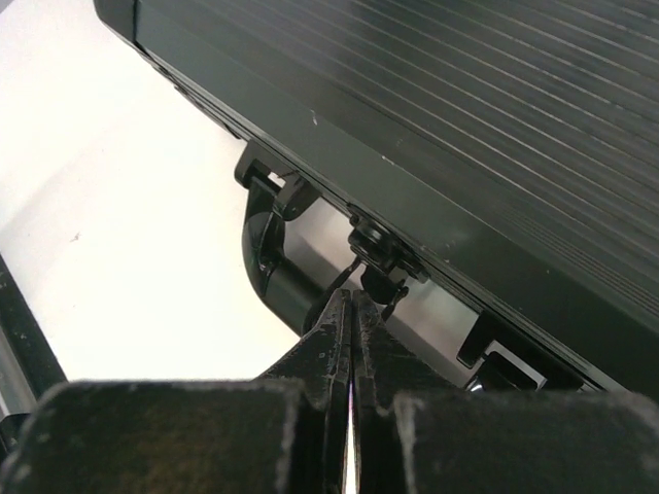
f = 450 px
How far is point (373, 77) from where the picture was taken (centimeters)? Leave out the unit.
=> 12.5
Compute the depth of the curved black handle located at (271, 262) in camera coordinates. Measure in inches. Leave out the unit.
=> 8.2
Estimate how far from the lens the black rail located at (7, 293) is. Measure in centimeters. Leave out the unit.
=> 30.9
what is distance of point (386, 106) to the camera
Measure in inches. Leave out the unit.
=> 4.8
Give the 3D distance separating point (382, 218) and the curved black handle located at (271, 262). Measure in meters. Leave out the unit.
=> 0.093
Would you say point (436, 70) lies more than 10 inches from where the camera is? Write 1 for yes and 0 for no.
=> 0
